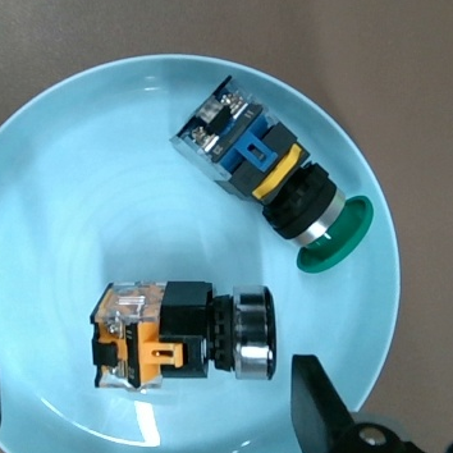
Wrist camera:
(1) Judging by the photo, is the orange switch seen at (x=151, y=335) more to the left or more to the right than the plate seen at (x=22, y=228)?
Solution: Right.
(2) If the gripper travels 3 centimetres the way it's pointing, do its fingertips pass the point level with the plate seen at (x=22, y=228)? (yes/no)
Solution: No.
(3) When the plate seen at (x=22, y=228) is moved to the orange switch seen at (x=151, y=335), is the motion up or down in the image?
Solution: Down.
